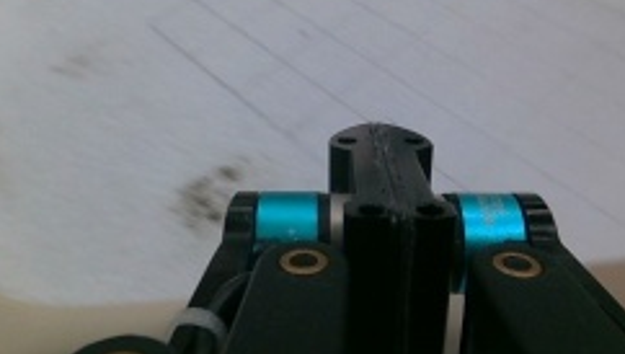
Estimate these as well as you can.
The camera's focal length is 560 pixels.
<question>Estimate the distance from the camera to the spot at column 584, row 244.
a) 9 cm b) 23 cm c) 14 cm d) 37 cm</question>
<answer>c</answer>
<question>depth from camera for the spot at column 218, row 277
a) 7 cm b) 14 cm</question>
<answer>a</answer>
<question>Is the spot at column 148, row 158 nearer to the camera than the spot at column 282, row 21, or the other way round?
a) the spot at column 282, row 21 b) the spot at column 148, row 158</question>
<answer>b</answer>
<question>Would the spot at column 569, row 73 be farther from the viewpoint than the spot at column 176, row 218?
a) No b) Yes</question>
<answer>b</answer>
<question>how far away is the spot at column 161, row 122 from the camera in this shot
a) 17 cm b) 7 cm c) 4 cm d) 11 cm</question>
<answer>a</answer>
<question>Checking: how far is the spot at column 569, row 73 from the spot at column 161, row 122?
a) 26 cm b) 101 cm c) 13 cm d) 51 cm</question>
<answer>c</answer>
